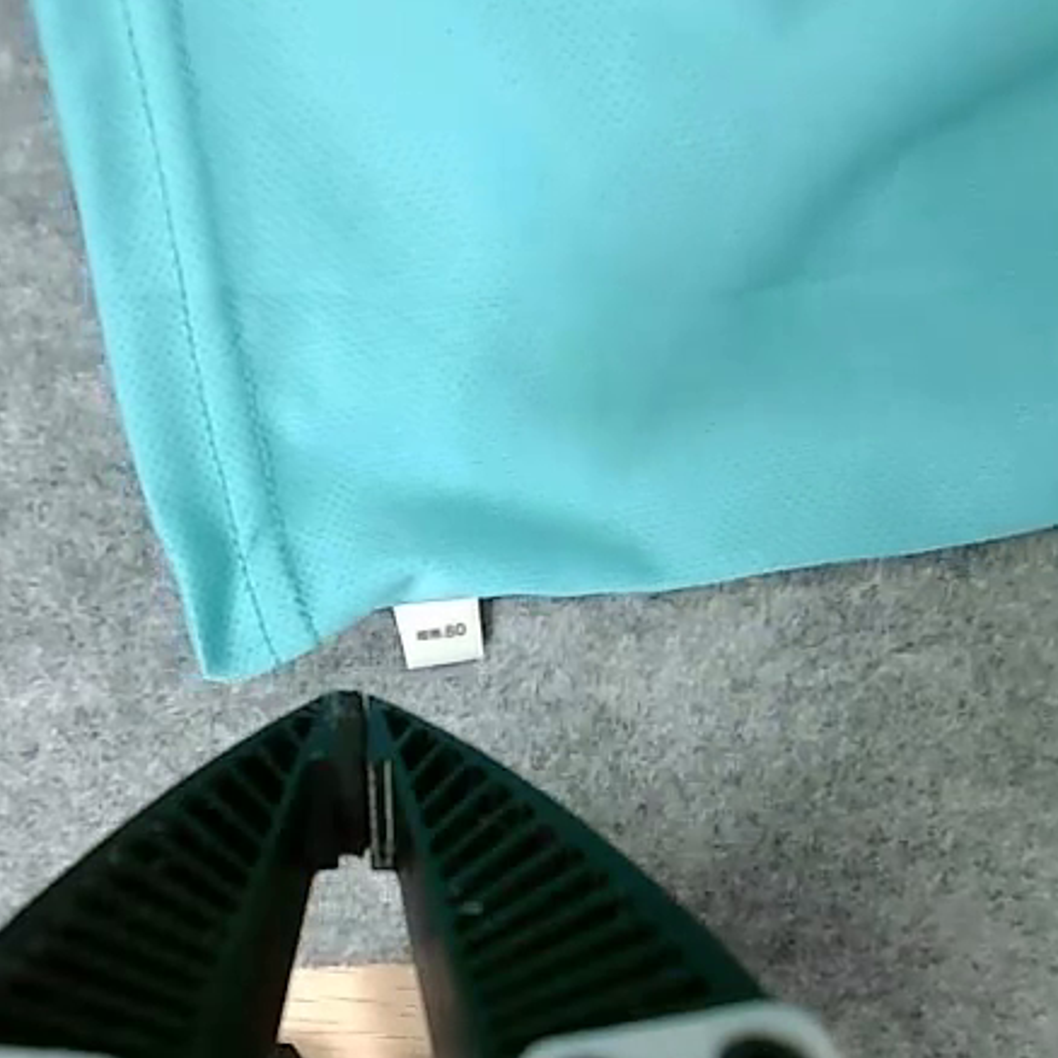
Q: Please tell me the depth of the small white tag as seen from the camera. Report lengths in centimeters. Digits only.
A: 19
